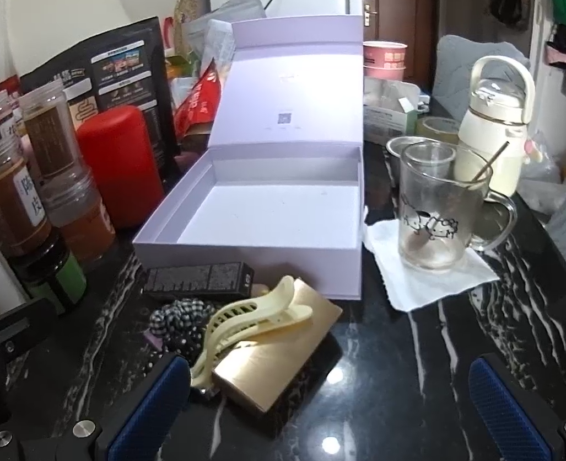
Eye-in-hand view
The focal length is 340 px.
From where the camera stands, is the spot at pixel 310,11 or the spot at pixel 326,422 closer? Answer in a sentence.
The nearer one is the spot at pixel 326,422.
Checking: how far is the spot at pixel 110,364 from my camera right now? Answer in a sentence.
The depth is 269mm.
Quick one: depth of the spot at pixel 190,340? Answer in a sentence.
The camera is 236mm from the spot at pixel 190,340.
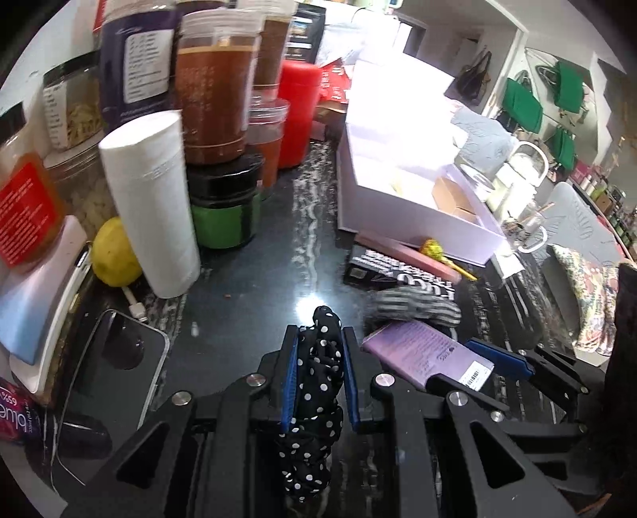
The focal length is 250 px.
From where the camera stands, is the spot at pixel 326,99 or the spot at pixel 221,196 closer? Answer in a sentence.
The nearer one is the spot at pixel 221,196.
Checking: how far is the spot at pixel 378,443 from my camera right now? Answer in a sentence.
The depth is 136mm.
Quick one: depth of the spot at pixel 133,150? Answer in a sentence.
The camera is 78mm from the spot at pixel 133,150.
